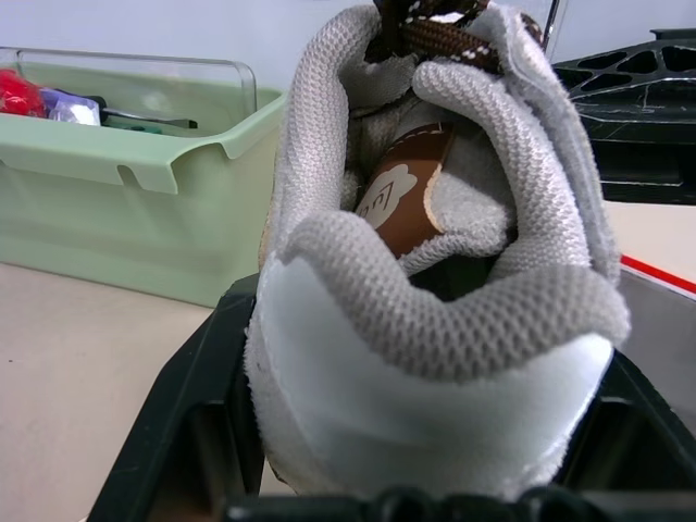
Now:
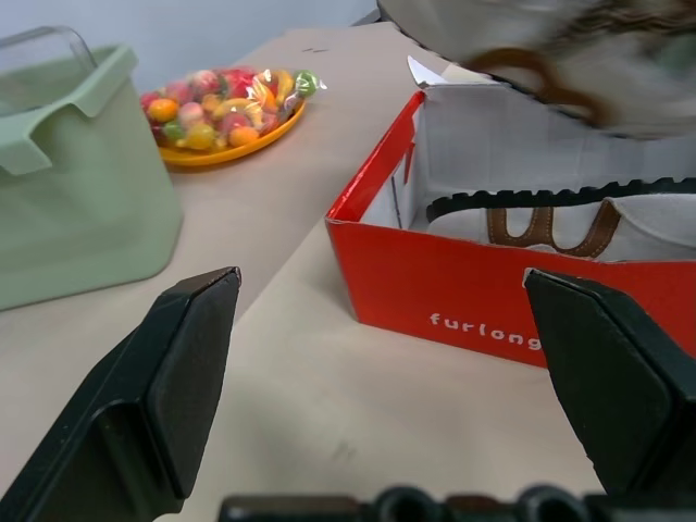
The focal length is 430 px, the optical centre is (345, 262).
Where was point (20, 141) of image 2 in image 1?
[161, 165]
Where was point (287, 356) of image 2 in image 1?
hidden
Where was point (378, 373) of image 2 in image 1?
out of view
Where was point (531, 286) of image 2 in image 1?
on the gripper
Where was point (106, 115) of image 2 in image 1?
[244, 158]
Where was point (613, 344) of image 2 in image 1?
on the gripper
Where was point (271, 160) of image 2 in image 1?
hidden
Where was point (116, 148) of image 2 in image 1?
[241, 186]
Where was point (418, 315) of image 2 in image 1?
hidden
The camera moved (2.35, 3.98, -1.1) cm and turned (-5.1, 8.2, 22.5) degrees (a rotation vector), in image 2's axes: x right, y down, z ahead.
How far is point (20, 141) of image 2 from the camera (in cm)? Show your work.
Match in image 1: (161, 165)
Lens distortion: small
Corrected for the turn = (161, 165) rotated by (5.1, -8.2, -22.5) degrees = (46, 214)
Parallax in y = 214 - 141 = 73 px
Pixels from centre = 214 - 262 = -48 px
Depth = (focal length * move down - pixels from centre * move ahead) / parallax = (430 * 3.98 - (-48) * (-1.1)) / 73 = (1711.4 - 52.8) / 73 = 1658.6 / 73 = 22.7 cm
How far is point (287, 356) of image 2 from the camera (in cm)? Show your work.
Match in image 1: hidden, so can't triangulate
Estimated depth ≈ 24.6 cm
